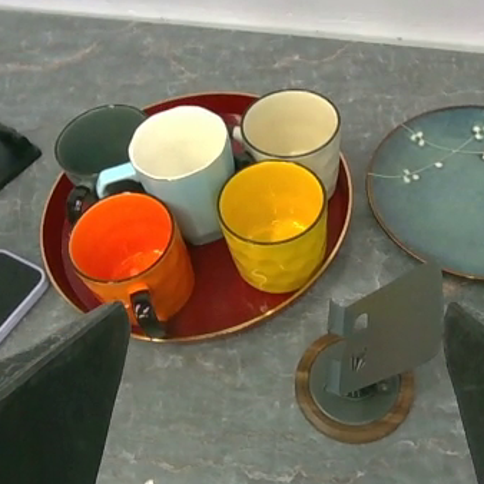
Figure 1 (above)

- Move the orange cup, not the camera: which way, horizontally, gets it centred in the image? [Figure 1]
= right
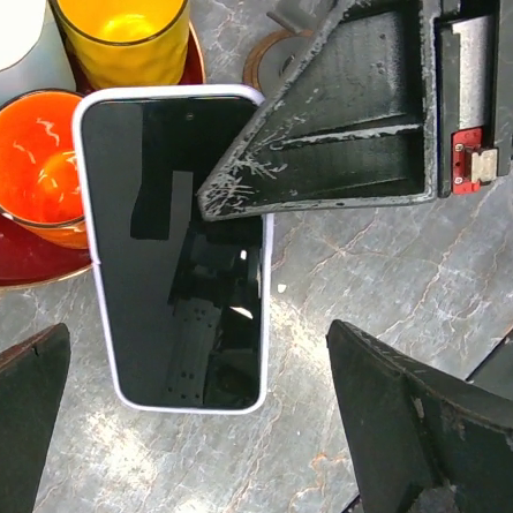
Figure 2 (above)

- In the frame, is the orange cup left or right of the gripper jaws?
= left
